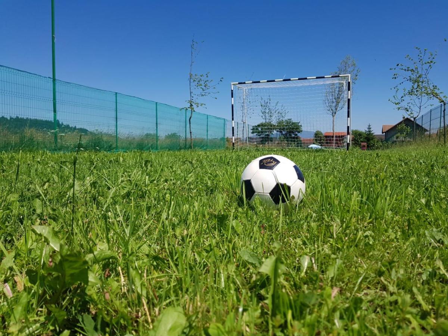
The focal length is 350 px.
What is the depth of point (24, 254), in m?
0.97
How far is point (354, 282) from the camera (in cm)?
92.0
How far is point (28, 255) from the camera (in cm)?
97.2
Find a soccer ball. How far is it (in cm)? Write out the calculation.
Location: (273, 181)
Opposite edges: (241, 178), (304, 183)
Apparent size = √((304 − 241)² + (183 − 178)²) = 63 px
Physical size ≈ 22.0 cm
Distance = focal length × physical size / apparent size = 350 × 22.0 / 63 = 122.2 cm
